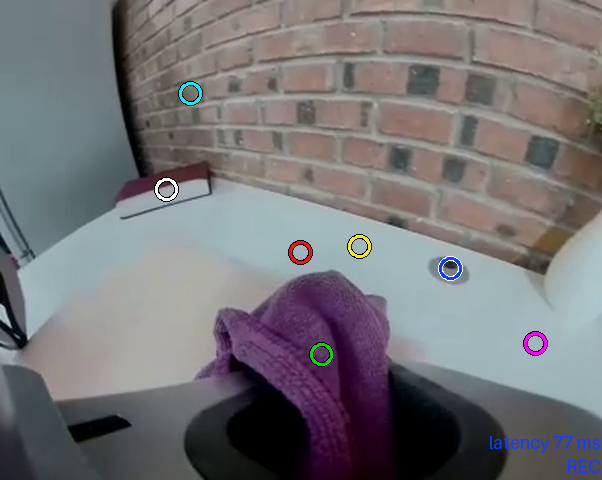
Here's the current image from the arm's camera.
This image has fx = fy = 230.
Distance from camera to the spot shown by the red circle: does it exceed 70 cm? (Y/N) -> N
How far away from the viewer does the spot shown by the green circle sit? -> 9 cm
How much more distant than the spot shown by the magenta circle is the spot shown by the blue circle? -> 12 cm
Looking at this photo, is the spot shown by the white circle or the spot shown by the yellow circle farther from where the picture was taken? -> the spot shown by the white circle
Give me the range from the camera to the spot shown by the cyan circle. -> 54 cm
